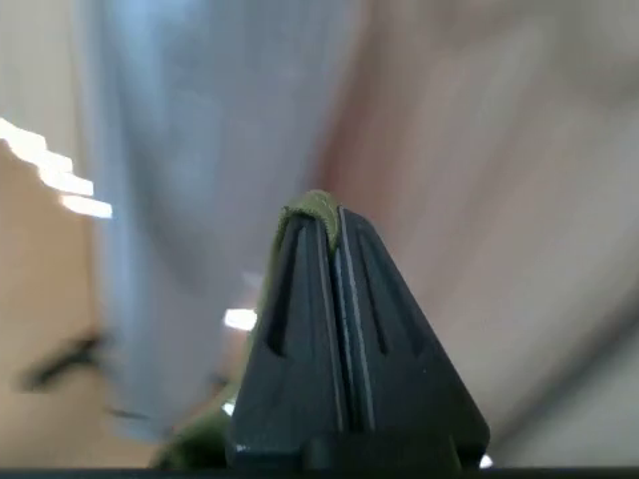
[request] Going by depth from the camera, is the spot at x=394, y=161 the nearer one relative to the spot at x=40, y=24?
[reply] Yes
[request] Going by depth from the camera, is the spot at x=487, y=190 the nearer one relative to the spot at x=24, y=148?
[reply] Yes
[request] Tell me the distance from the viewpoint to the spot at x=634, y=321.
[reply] 61.2 centimetres
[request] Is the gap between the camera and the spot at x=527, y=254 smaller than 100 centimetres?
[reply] Yes
